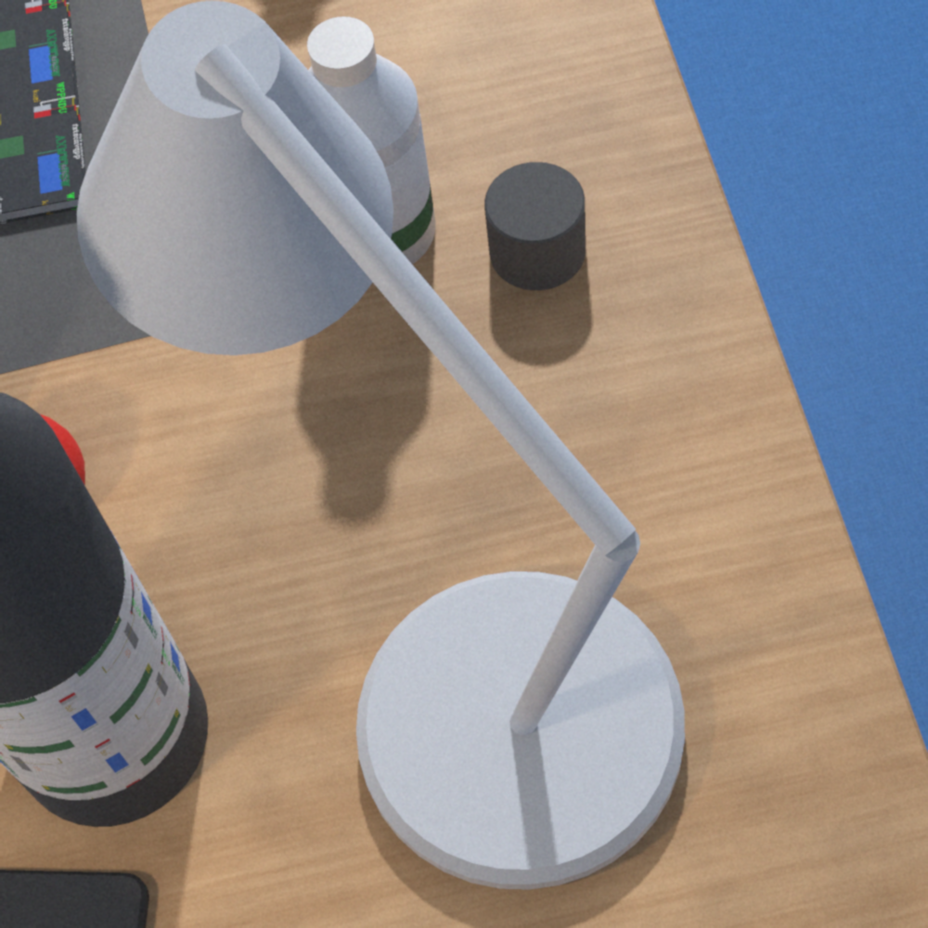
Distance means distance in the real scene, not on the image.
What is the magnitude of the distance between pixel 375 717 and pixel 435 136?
0.334 meters

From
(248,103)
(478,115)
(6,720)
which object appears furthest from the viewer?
(478,115)

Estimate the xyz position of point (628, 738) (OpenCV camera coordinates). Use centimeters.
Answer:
(7.1, 11.8, 75.4)

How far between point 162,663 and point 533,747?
6.45 inches

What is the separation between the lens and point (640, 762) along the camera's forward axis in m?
0.748

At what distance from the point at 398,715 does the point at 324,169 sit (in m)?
0.328

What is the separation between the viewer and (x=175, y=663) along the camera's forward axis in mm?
731

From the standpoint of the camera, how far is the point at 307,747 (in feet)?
2.563

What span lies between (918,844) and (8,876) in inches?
15.31

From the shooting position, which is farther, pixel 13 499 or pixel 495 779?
pixel 495 779

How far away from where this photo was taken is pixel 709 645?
2.592 feet

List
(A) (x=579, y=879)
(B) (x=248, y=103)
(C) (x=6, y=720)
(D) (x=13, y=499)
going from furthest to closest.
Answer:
(A) (x=579, y=879), (C) (x=6, y=720), (D) (x=13, y=499), (B) (x=248, y=103)

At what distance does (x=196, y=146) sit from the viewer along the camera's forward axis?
0.507 m

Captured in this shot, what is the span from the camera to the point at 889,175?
1.984 meters

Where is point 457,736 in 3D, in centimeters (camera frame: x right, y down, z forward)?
(-0.3, 11.8, 76.0)

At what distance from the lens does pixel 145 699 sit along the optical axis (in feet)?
2.287

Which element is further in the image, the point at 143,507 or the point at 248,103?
the point at 143,507

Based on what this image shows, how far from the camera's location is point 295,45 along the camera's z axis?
0.975 m

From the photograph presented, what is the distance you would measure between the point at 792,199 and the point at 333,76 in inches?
50.12

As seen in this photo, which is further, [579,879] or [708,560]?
[708,560]

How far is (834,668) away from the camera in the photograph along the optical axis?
0.781 meters

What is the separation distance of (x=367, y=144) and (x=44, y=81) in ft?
1.437

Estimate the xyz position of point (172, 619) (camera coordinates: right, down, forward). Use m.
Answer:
(-0.136, 0.072, 0.816)
